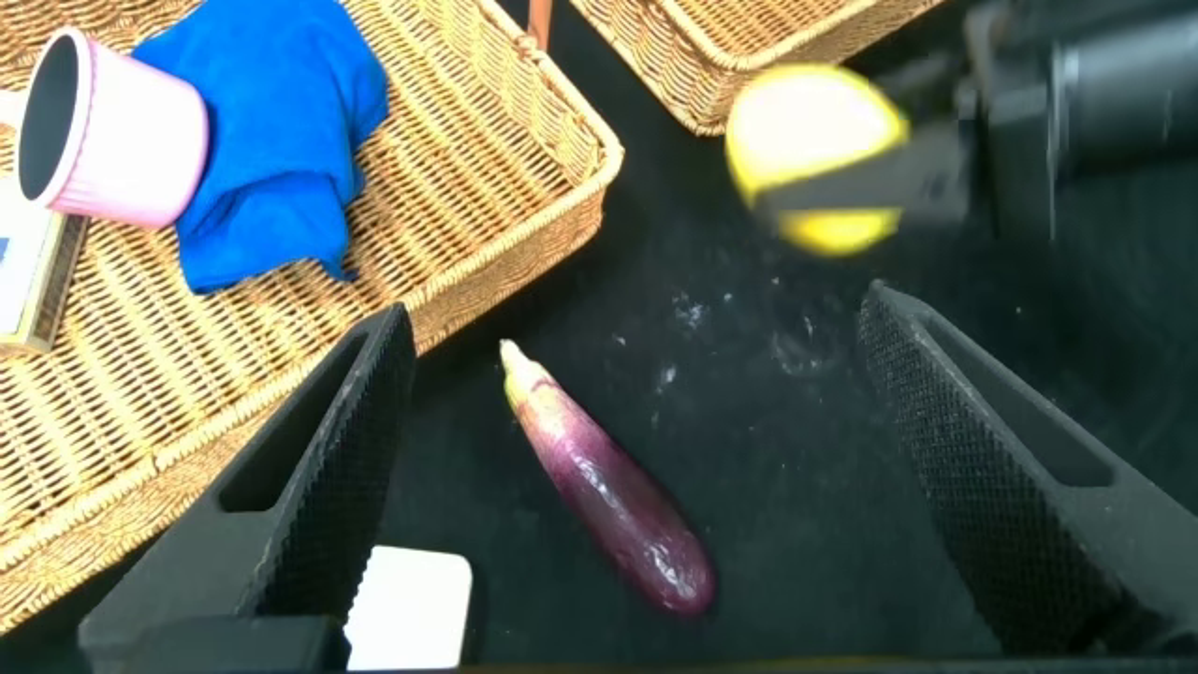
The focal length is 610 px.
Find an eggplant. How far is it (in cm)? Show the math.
Pixel: (609, 489)
Opposite edges: (500, 353), (704, 609)
Apparent span = √((704 - 500)² + (609 - 353)²) = 327 px
Physical span ≈ 17.1 cm
Depth = focal length · physical span / apparent span = 610 · 17.1 / 327 = 31.9 cm
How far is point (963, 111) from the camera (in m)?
0.195
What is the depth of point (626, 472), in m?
0.306
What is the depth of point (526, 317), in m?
0.366
